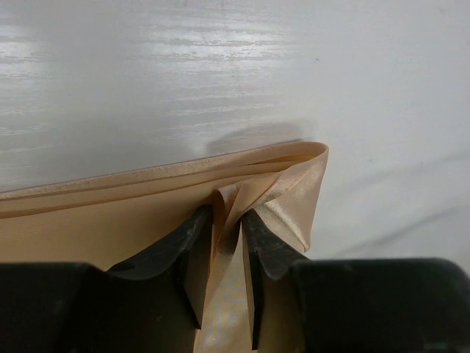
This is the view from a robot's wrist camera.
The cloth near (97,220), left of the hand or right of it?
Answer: left
